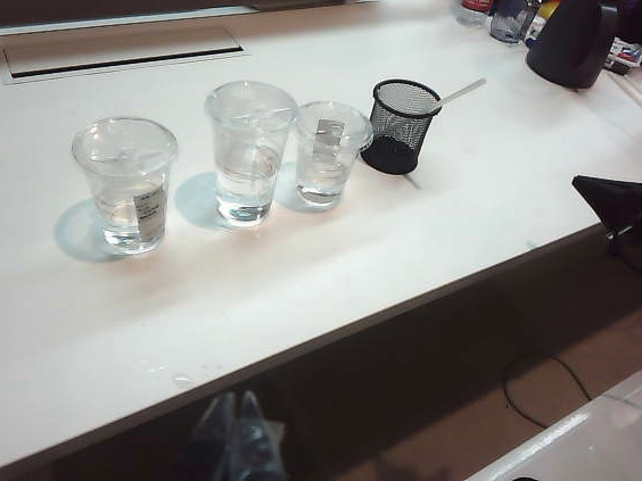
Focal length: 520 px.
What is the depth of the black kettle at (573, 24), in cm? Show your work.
True span ≈ 11.6 cm
Edge pixels: (553, 14), (611, 43)
Span in the image = sqrt((611 - 553)^2 + (43 - 14)^2) = 65 px
Depth = focal length * true span / span in the image = 520 * 11.6 / 65 = 92.8 cm
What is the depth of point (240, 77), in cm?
86.2
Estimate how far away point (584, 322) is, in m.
1.500
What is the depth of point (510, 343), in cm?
141.0
